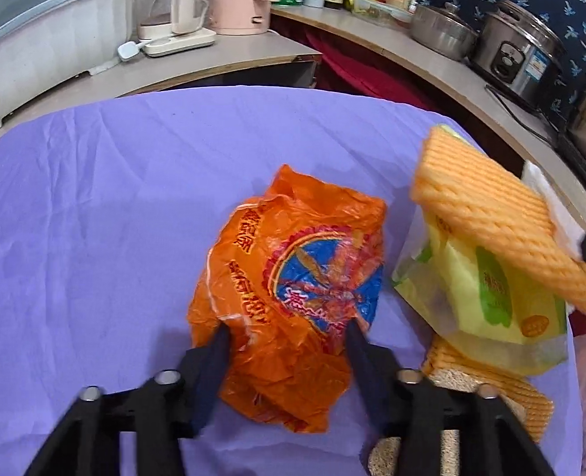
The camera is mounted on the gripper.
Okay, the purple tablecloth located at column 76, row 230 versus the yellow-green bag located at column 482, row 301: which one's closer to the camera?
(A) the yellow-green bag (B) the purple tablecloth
A
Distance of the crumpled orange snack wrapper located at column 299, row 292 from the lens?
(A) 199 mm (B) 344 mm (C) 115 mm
C
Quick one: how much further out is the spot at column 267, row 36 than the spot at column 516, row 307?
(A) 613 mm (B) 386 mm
B
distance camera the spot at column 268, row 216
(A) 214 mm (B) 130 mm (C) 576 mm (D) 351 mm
B
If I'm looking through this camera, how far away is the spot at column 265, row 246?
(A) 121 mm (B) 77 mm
A
